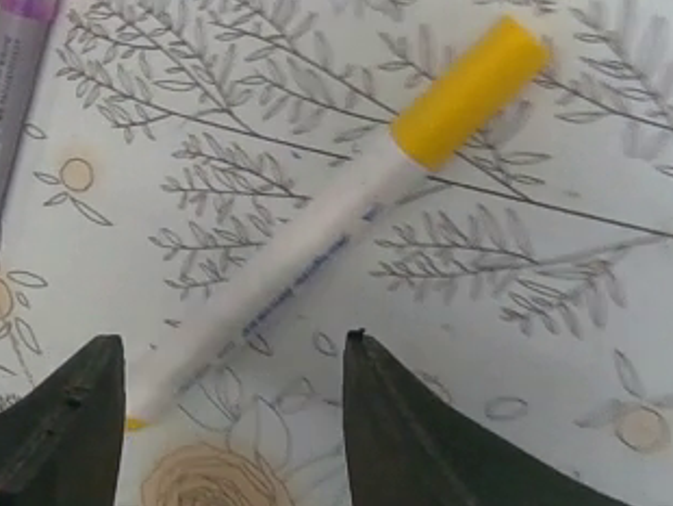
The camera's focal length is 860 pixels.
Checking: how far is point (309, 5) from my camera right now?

17 centimetres

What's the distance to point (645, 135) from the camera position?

16 centimetres

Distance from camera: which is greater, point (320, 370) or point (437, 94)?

Point (320, 370)

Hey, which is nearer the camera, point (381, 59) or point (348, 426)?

Point (348, 426)

